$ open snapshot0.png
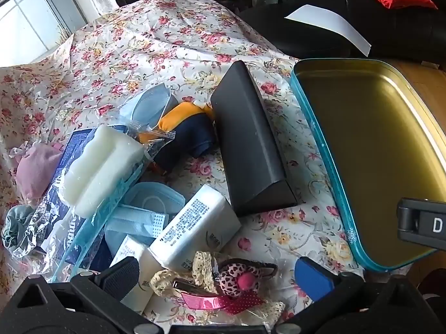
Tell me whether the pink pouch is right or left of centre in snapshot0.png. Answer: left
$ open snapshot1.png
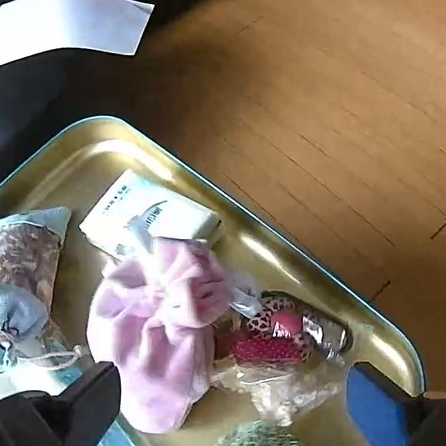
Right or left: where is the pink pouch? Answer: left
